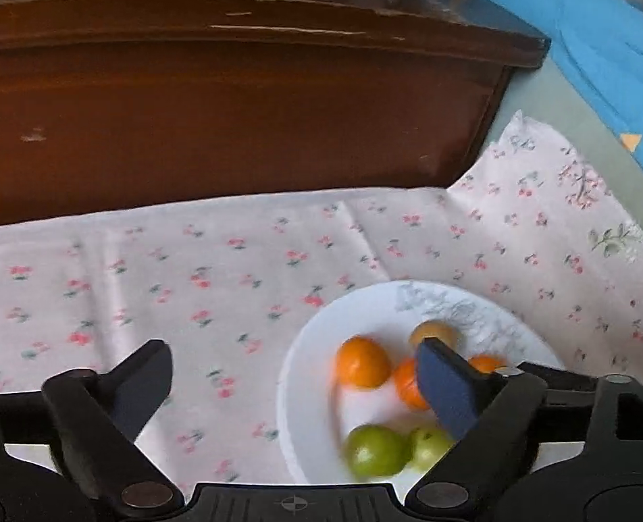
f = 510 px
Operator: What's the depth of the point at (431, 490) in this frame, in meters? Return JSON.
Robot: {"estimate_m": 0.065}
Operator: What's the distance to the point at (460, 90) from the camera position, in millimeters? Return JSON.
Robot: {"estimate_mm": 387}
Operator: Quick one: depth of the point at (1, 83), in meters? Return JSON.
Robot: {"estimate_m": 0.243}
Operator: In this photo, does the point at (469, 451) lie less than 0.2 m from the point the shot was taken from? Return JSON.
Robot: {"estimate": true}
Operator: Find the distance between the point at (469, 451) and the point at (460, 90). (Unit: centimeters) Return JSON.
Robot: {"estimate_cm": 36.7}
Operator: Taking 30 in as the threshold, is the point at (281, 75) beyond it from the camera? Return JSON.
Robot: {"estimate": false}
